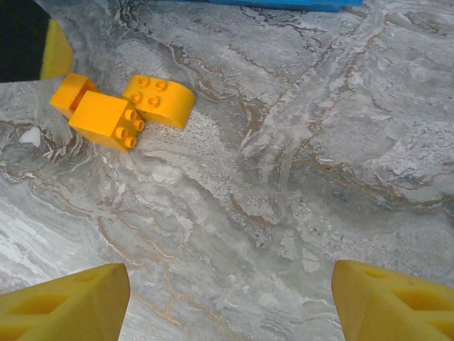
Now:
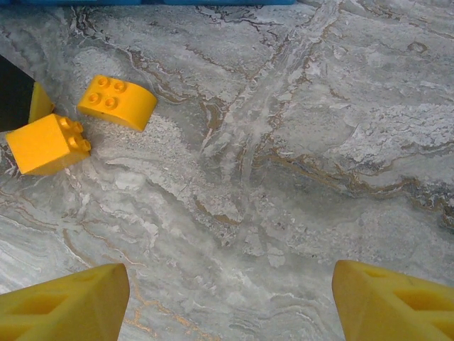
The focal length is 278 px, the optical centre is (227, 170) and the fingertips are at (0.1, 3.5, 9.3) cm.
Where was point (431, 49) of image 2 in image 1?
out of view
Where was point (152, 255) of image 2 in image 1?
[185, 250]
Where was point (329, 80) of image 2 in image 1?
[372, 91]
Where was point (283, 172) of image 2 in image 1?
[321, 179]
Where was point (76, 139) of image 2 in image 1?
[125, 132]
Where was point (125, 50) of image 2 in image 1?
[167, 45]
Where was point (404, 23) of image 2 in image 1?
[451, 39]
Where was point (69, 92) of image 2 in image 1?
[110, 82]
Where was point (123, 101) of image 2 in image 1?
[165, 99]
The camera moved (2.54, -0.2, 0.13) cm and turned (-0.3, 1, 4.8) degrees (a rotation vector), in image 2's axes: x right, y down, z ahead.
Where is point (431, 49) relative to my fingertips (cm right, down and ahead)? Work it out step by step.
Same point in image 1: out of view, so can't triangulate
Depth by eye ≈ 22.7 cm
Right of the camera ≈ 16.9 cm
Down from the camera ≈ -10.0 cm
From the fingertips = (right, down, depth) - fingertips = (16.9, -10.0, 22.7) - (0.1, 3.5, 9.3) = (16.8, -13.5, 13.4) cm
Would closing now pinch that exact spot? no
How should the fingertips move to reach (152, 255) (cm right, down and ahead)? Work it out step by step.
Same point in image 1: (185, 250)
Lens distortion: small
With the camera's turn undone = (185, 250) rotated by (0.3, -1, -4.8) degrees = (187, 252)
Shift in x = 187 - 152 = 35 px
Pixels from centre = 187 - 227 = -40 px
Depth = (focal length * move right - pixels from centre * move ahead) / shift = (278 * 2.54 - (-40) * 0.13) / 35 = (706.12 - (-5.2)) / 35 = 711.32 / 35 = 20.3 cm
Right of the camera = (x - centre x) * depth / focal length = (152 - 227) * 20.3 / 278 = -5.5 cm
Down from the camera = (y - centre y) * depth / focal length = (255 - 170) * 20.3 / 278 = 6.2 cm
From the fingertips = (right, down, depth) - fingertips = (-5.5, 6.2, 20.3) - (0.1, 3.5, 9.3) = (-5.6, 2.7, 11.0) cm
Would closing now pinch that exact spot? no
